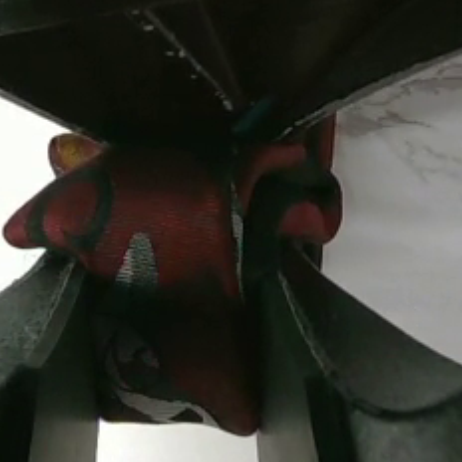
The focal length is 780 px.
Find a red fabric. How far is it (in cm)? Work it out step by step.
Pixel: (144, 218)
Opposite edges: (167, 421), (174, 150)
Size in the image = sqrt((174 - 167)^2 + (421 - 150)^2) = 271 px
Physical size: about 4.0 cm
Depth = focal length * physical size / size in the image = 780 * 4.0 / 271 = 11.5 cm
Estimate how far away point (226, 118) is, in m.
0.116
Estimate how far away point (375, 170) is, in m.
0.159
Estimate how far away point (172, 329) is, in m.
0.110
